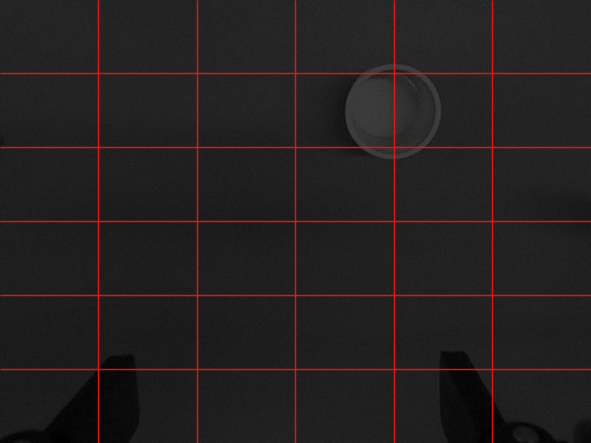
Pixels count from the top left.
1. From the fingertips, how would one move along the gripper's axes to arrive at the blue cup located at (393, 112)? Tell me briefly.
Estimate: 0.094 metres right, 0.080 metres up and 0.425 metres forward.
